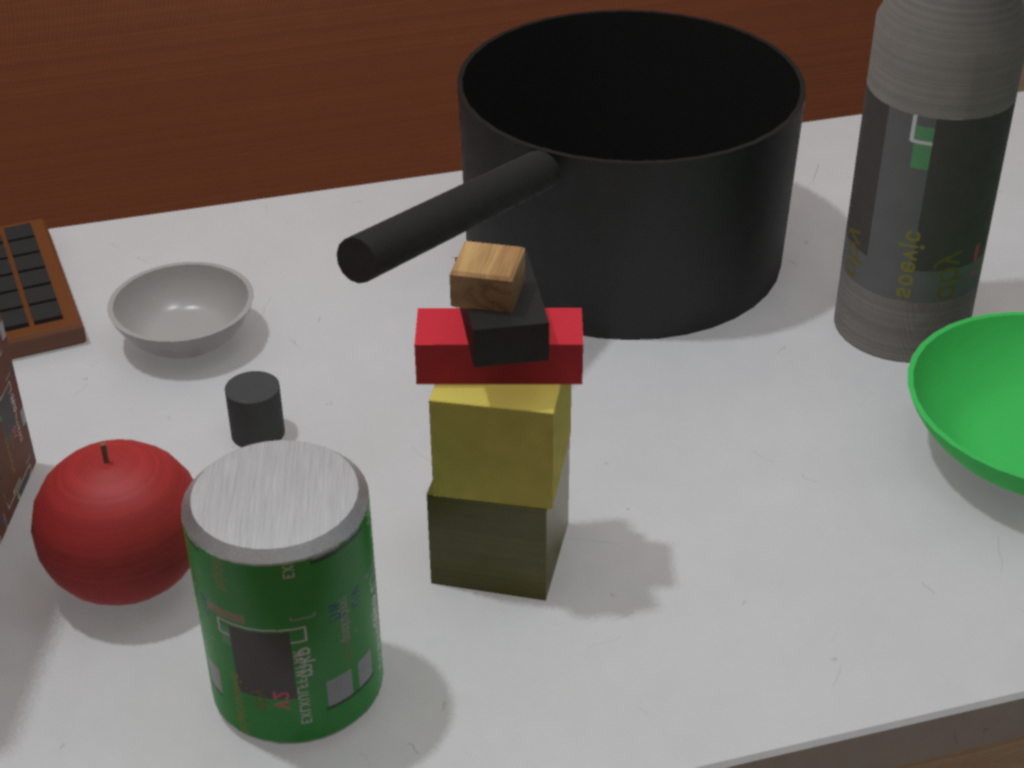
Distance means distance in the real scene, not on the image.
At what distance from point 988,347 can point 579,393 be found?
22.1cm

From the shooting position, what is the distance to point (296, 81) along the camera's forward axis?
3.945 ft

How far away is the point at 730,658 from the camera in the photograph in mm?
695

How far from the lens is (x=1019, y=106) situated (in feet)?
3.690

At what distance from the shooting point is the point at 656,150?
3.383 feet

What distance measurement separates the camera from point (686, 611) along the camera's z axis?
0.719 metres

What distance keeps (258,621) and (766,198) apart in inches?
16.00

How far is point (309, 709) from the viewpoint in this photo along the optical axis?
642mm

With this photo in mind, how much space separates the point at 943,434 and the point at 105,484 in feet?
1.298

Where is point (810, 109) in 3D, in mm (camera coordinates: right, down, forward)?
(256, -236, 1346)

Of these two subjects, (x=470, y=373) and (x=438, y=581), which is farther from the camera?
(x=438, y=581)

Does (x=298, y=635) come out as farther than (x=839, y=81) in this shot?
No

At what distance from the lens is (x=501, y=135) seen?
84.9 cm

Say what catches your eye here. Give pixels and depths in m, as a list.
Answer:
- can (285,589): 0.601 m
- cube (499,441): 0.675 m

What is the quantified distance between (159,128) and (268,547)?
26.63 inches

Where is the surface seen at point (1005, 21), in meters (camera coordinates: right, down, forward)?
(0.240, -0.177, 0.764)

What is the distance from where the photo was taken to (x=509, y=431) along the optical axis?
0.671m

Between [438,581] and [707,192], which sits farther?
[707,192]
